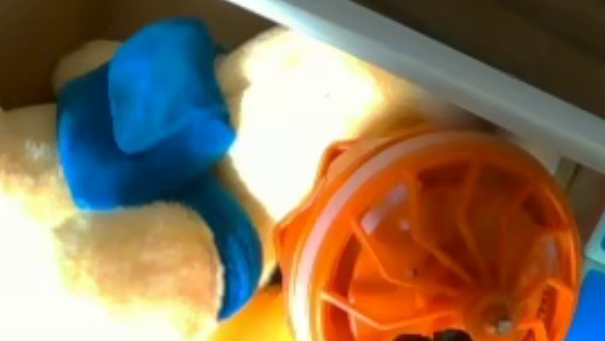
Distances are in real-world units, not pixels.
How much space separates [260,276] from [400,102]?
0.040 meters

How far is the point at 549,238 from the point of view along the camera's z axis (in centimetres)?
11.4

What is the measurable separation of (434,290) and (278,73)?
0.049 m

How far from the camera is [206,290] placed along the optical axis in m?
0.131

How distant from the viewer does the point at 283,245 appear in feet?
0.445

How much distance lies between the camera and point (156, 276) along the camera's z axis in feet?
0.423

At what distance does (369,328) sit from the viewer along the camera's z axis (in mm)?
114

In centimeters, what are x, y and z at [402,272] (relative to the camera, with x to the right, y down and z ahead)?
(1.6, 1.5, 11.3)

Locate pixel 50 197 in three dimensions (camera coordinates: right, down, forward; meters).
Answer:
(-0.042, 0.004, 0.136)

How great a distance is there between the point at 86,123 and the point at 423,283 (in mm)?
71

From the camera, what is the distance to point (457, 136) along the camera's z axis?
0.116m

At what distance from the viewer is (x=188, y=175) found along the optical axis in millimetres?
137

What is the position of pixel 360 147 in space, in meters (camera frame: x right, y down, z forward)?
(0.010, -0.004, 0.124)

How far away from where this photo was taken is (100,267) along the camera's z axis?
0.129 metres

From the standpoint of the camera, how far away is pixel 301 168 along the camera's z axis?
13.6cm

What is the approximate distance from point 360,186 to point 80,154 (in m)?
0.054
